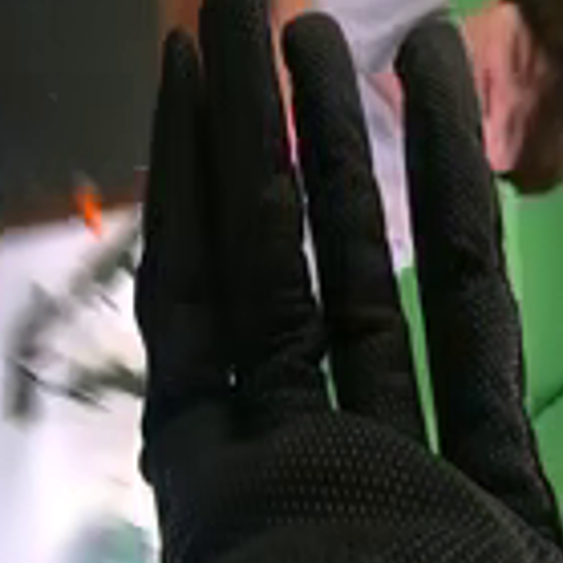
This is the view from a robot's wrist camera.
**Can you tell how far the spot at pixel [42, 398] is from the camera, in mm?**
Roughly 232 mm.

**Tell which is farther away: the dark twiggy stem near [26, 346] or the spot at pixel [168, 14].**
The spot at pixel [168, 14].

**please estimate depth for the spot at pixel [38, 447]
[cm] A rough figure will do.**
Roughly 23 cm.

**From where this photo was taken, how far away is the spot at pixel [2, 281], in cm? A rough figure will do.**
Roughly 21 cm.

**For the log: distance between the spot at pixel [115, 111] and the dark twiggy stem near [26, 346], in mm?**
Roughly 117 mm.

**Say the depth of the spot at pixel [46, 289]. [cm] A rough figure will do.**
Roughly 24 cm.

